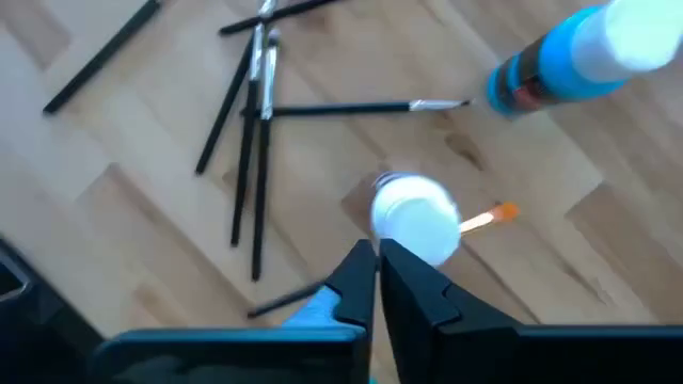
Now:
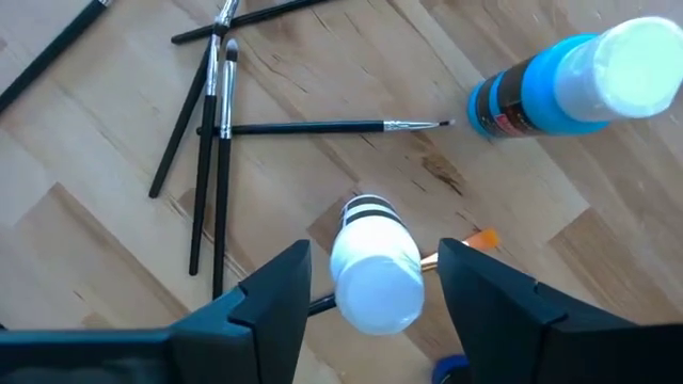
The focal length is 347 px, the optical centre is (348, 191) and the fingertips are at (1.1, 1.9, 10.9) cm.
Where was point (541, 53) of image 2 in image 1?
[555, 28]
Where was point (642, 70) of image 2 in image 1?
[649, 30]
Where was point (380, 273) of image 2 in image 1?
[420, 212]
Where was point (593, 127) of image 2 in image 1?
[608, 88]
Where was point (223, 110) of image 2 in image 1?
[265, 94]
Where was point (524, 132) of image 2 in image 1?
[541, 103]
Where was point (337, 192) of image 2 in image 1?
[367, 168]
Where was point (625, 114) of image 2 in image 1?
[636, 70]
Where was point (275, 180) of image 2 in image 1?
[310, 158]
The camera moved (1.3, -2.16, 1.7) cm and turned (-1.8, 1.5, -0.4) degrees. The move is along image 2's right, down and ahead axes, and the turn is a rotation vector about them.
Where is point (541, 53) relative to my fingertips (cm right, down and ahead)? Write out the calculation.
In image 1: (555, 28)
Lens distortion: small
With the camera's turn undone = (555, 28) rotated by (1.8, -1.5, 0.4) degrees = (547, 19)
Disparity in y = 19 - 53 = -34 px
Pixels from centre = 19 - 191 = -172 px
Depth = (focal length * move down - pixels from centre * move ahead) / disparity = (347 * (-2.16) - (-172) * 1.7) / (-34) = (-749.52 - (-292.4)) / (-34) = -457.12 / (-34) = 13.4 cm
Right of the camera = (x - centre x) * depth / focal length = (541 - 348) * 13.4 / 347 = 7.5 cm
Down from the camera = (y - centre y) * depth / focal length = (53 - 191) * 13.4 / 347 = -5.3 cm
Offset = (right, down, depth) - fingertips = (7.5, -5.3, 13.4) - (1.1, 1.9, 10.9) = (6.4, -7.2, 2.5) cm
Is that point where the fingertips would close? no
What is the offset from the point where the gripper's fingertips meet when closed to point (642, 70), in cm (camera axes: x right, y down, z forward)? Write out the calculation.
In image 1: (649, 30)
Lens distortion: small
With the camera's turn undone = (649, 30) rotated by (1.8, -1.5, 0.4) degrees = (639, 22)
Disparity in y = 22 - 70 = -48 px
Pixels from centre = 22 - 191 = -169 px
Depth = (focal length * move down - pixels from centre * move ahead) / disparity = (347 * (-2.16) - (-169) * 1.7) / (-48) = (-749.52 - (-287.3)) / (-48) = -462.22 / (-48) = 9.6 cm
Right of the camera = (x - centre x) * depth / focal length = (642 - 348) * 9.6 / 347 = 8.1 cm
Down from the camera = (y - centre y) * depth / focal length = (70 - 191) * 9.6 / 347 = -3.3 cm
Offset = (right, down, depth) - fingertips = (8.1, -3.3, 9.6) - (1.1, 1.9, 10.9) = (7.0, -5.2, -1.3) cm
Is that point where the fingertips would close? no
